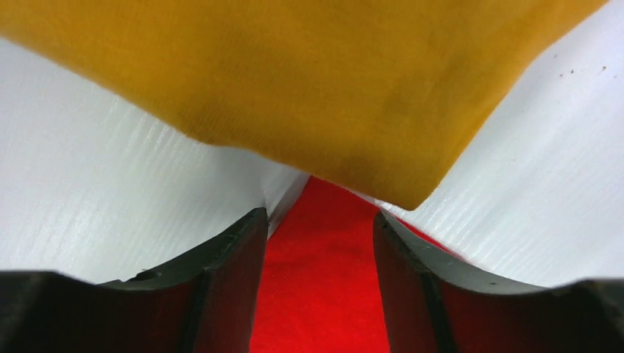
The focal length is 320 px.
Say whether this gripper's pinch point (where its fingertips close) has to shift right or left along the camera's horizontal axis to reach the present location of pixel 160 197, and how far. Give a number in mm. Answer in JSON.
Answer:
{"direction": "left", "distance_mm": 72}

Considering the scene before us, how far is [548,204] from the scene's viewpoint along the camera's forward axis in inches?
6.49

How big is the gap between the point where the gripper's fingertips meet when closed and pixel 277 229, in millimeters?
23

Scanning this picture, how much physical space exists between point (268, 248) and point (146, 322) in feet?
0.36

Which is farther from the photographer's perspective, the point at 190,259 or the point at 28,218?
the point at 28,218

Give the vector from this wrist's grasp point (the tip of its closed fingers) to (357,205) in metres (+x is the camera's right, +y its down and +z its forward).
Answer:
(0.019, -0.005, 0.006)

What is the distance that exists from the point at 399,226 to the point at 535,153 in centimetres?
8.7

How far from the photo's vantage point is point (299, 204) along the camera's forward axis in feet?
0.50

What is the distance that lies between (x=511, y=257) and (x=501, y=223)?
26mm

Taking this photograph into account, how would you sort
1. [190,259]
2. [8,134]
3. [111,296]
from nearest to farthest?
1. [111,296]
2. [190,259]
3. [8,134]

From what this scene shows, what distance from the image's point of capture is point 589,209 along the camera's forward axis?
0.17 meters

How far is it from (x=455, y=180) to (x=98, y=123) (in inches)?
6.36

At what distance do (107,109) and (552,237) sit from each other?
229 mm

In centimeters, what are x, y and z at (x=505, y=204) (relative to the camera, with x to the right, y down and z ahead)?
(9.7, 1.5, 16.2)

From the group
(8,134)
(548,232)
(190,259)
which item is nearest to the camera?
(190,259)

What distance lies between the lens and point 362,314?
0.18 metres

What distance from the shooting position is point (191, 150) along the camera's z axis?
0.14 meters

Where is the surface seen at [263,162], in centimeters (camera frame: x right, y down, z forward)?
(-2.4, -0.6, 14.3)

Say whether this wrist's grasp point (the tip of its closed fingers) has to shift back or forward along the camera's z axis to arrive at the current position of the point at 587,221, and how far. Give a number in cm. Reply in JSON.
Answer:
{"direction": "forward", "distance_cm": 2.2}

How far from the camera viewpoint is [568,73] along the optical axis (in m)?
0.14

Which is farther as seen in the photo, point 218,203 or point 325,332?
point 325,332

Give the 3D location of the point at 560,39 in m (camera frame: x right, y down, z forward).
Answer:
(0.102, -0.058, 0.132)

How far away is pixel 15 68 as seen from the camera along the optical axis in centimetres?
12.0

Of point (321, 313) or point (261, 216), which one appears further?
point (321, 313)

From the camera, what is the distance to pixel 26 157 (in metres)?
0.13

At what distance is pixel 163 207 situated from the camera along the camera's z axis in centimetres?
14.8

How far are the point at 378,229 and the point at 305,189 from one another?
1.52 inches
